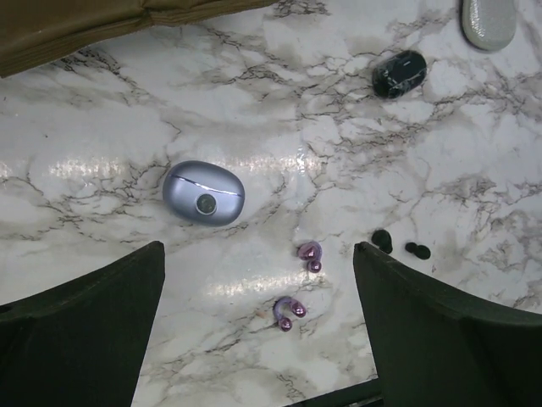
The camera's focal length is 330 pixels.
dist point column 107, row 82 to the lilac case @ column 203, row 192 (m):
0.109
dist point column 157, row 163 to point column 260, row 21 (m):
0.157
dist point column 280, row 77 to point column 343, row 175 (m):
0.112
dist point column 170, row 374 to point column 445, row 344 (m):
0.252
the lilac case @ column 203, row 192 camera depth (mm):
247
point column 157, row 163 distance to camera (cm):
26.0
